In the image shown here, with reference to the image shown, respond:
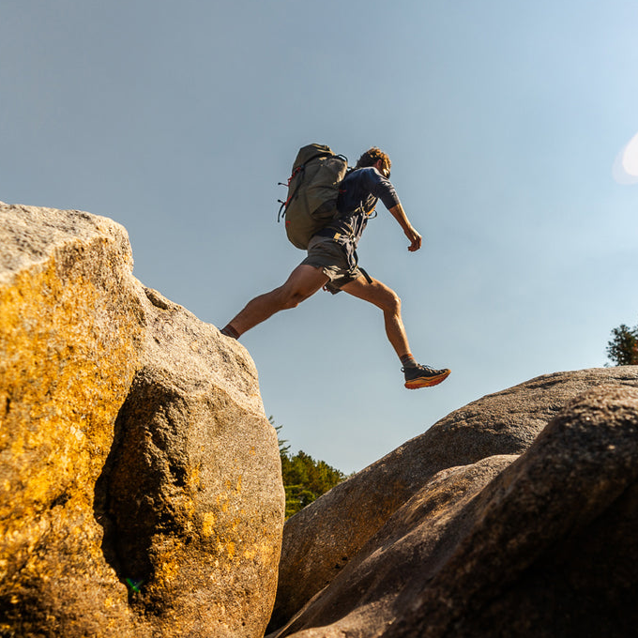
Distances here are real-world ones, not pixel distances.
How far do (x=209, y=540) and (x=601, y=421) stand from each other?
1.80 meters

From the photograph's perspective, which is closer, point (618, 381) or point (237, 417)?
point (237, 417)

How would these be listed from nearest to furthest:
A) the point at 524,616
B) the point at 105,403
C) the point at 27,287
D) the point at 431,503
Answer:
the point at 524,616
the point at 27,287
the point at 105,403
the point at 431,503

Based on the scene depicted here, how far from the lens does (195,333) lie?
3.21m

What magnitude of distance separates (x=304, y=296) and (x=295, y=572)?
223 cm

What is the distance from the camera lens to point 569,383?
4.97 m

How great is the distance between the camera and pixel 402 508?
306 centimetres

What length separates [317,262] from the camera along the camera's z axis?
16.1 ft

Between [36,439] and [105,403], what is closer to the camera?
[36,439]

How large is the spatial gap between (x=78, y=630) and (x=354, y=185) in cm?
434

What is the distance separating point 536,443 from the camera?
1720 millimetres

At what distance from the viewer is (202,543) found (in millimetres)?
2529

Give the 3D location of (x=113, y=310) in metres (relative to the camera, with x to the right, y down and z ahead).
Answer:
(-0.88, -0.04, 2.39)

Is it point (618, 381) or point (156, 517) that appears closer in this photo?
point (156, 517)

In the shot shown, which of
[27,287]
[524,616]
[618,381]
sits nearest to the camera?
[524,616]

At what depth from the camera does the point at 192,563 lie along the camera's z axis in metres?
2.48

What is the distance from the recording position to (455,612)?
1488 mm

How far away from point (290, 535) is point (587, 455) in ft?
11.8

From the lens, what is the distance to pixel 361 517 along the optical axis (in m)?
4.34

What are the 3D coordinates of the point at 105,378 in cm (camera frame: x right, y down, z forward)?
(-87, 24, 227)

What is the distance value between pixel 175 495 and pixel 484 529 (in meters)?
1.40

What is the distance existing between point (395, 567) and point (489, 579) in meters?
0.69

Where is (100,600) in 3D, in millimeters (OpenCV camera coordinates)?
(-846, 1091, 2134)
